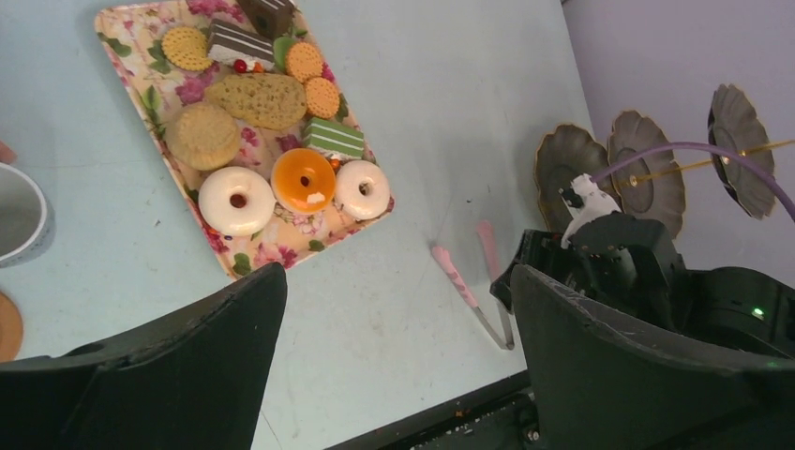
### From the camera's view, is it false that the orange sweet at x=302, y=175 is to the right of the gripper?
A) no B) yes
B

### As seen from the camera, a string stretched from the gripper to the orange sweet would run in which direction, right or left?
A) right B) left
B

